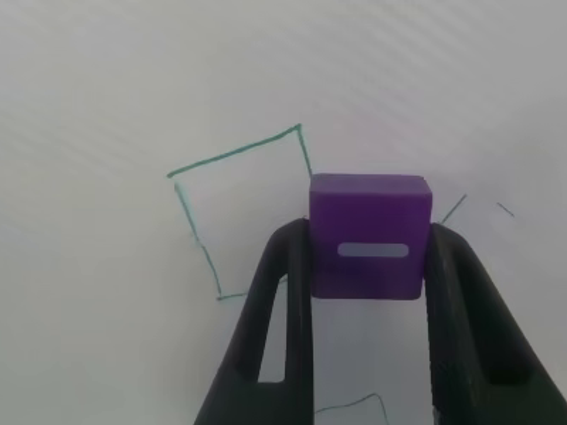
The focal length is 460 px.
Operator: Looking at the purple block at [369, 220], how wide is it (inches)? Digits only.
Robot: 1.1
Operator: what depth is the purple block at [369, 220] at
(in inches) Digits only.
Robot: 4.3
